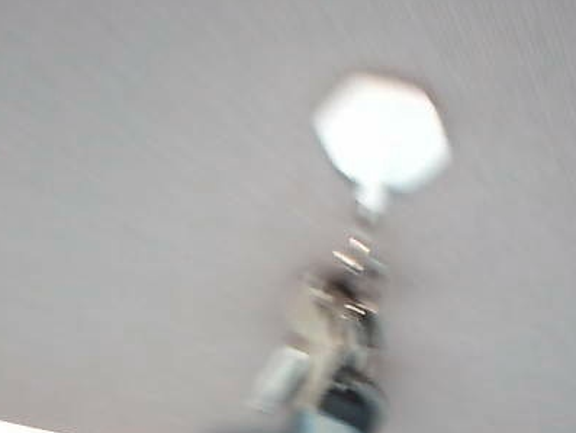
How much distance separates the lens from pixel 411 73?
154 millimetres

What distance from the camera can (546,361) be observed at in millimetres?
222

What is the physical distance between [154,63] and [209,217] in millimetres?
53

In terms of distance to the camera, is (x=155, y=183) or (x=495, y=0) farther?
(x=155, y=183)

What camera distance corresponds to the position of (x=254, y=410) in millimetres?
290

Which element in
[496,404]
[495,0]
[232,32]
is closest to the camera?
[495,0]

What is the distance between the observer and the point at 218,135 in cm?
18.2

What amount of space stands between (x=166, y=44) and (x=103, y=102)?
0.094 ft

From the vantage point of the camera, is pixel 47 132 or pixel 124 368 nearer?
pixel 47 132

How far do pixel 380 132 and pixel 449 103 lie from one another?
1.8 cm

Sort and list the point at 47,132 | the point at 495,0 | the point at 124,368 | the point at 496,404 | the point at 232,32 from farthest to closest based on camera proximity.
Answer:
the point at 124,368, the point at 496,404, the point at 47,132, the point at 232,32, the point at 495,0

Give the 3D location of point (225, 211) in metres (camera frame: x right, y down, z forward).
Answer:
(-0.019, -0.001, 0.203)

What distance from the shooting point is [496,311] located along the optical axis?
0.21 meters

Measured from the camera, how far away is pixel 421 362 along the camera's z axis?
0.779 ft

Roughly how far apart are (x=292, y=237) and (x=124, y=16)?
7.8cm

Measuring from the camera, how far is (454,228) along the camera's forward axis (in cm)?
18.6

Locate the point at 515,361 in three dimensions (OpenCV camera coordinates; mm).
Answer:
(81, 51, 226)

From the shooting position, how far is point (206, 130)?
181mm

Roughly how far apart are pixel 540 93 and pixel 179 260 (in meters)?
0.13

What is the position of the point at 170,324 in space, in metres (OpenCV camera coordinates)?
(-0.044, 0.041, 0.253)

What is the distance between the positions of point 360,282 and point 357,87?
73 millimetres

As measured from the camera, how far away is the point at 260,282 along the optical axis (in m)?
0.22

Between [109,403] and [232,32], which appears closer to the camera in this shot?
[232,32]
